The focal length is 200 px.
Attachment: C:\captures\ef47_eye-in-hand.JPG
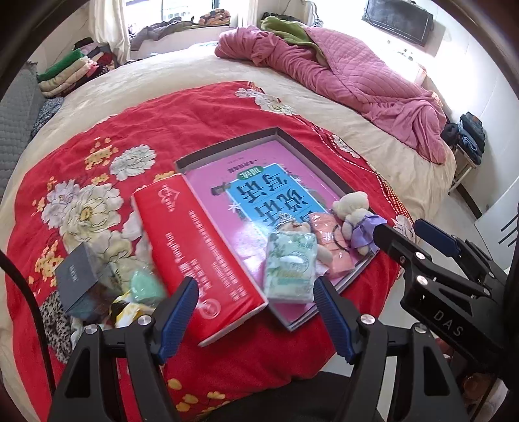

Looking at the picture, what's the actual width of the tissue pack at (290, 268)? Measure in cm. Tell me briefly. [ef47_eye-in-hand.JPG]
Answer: The tissue pack at (290, 268): about 5.3 cm.
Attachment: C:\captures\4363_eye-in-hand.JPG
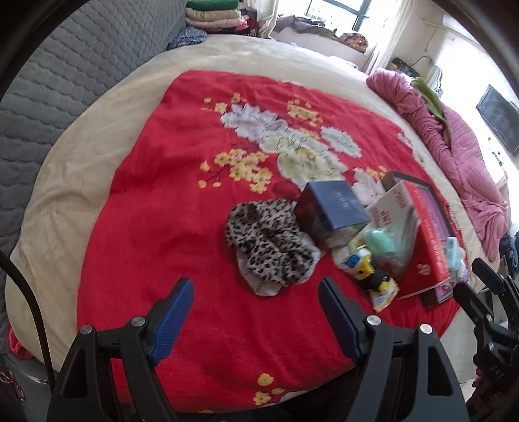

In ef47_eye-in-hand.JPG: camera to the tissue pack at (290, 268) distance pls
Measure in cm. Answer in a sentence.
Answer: The camera is 19.9 cm from the tissue pack at (290, 268).
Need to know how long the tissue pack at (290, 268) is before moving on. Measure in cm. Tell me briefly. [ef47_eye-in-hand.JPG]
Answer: around 7.8 cm
